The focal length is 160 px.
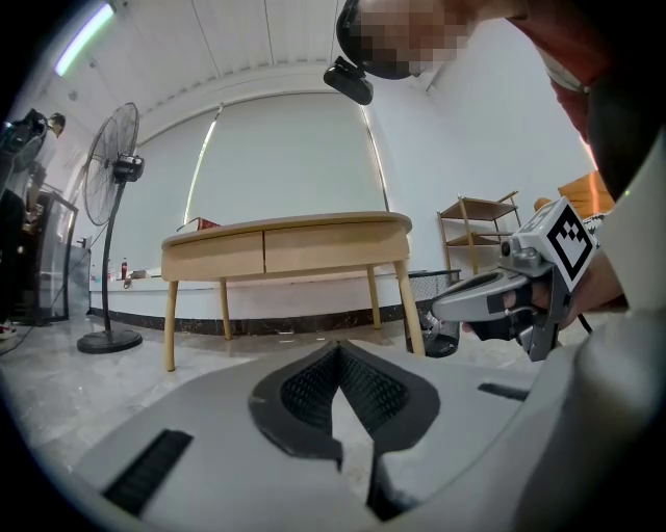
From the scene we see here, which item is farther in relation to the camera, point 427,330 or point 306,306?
point 306,306

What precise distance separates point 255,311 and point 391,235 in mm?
821

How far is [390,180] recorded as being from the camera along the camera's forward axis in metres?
1.140

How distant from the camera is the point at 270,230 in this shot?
402 millimetres

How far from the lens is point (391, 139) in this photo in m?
1.102

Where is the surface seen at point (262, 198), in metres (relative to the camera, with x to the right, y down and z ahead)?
(-0.574, -0.555, 1.153)

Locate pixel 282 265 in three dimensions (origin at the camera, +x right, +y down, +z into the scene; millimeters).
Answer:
(-134, -4, 400)

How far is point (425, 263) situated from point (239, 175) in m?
1.683

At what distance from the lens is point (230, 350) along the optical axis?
561 mm

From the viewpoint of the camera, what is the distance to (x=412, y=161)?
109.1 centimetres

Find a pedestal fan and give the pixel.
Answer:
[117, 175]

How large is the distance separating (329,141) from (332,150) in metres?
0.117

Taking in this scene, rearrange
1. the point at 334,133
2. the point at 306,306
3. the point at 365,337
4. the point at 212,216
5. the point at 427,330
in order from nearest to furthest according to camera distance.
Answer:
the point at 427,330, the point at 365,337, the point at 306,306, the point at 212,216, the point at 334,133

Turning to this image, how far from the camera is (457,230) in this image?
105.3 centimetres

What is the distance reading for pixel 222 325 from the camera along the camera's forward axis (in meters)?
0.815

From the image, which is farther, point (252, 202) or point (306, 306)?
point (252, 202)

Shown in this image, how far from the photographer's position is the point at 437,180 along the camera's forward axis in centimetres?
109.3

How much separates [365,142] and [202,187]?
5.312ft
